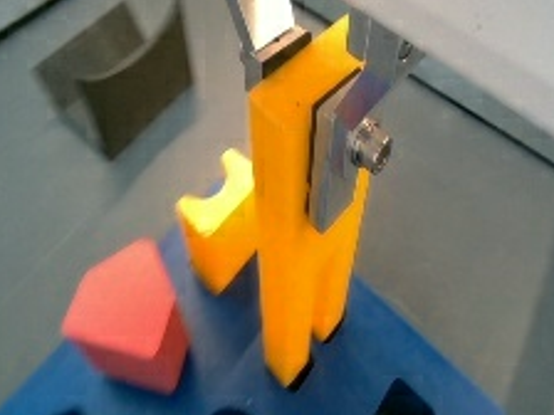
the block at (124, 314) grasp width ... 5.8cm
